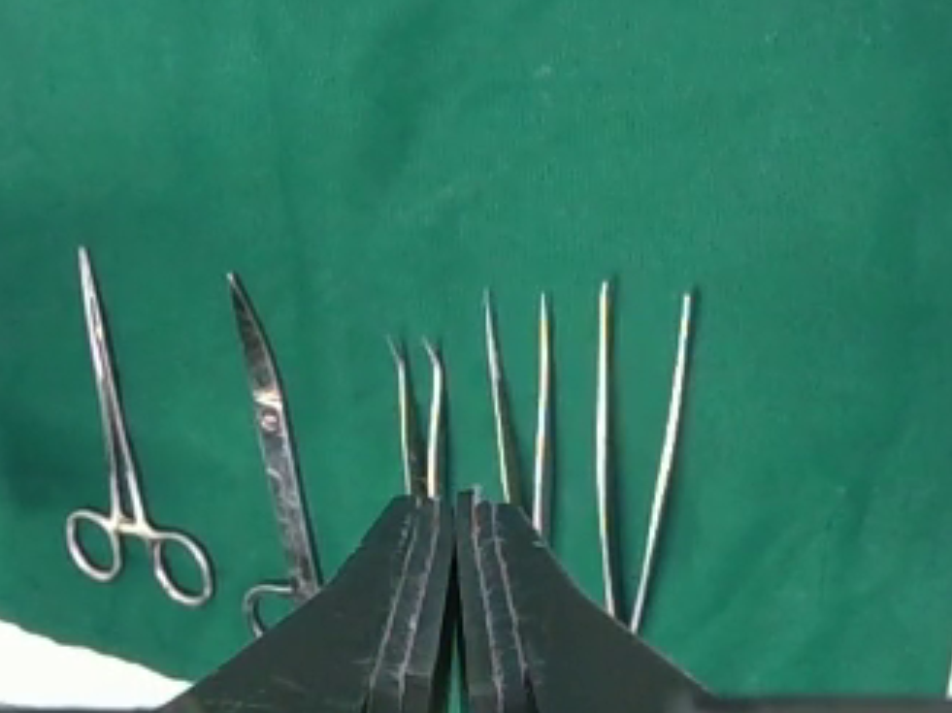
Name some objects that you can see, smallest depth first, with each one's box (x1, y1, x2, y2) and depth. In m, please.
1. silver surgical scissors: [227, 274, 320, 637]; 0.346 m
2. silver surgical scissors: [64, 247, 215, 608]; 0.391 m

